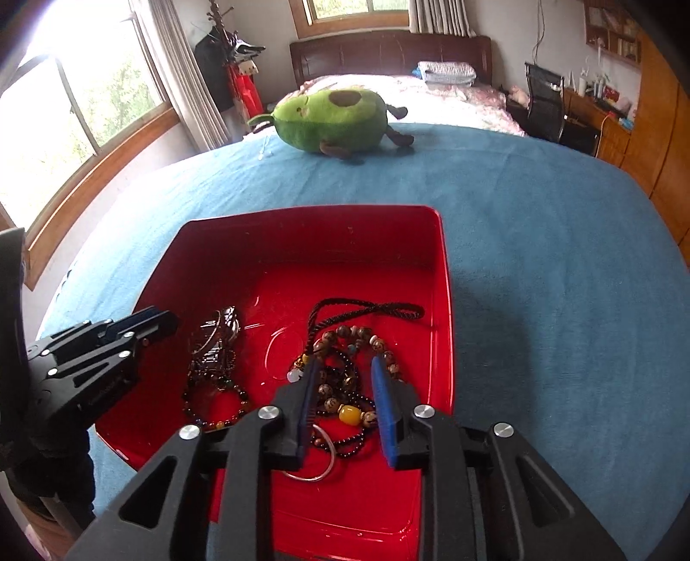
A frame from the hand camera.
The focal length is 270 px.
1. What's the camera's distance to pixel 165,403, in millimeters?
199 mm
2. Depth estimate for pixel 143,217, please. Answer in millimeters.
433 mm
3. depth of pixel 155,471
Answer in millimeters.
46 mm
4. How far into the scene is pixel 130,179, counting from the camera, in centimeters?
110.2 cm
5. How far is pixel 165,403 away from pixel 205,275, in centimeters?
14.8 cm
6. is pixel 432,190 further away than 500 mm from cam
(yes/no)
no
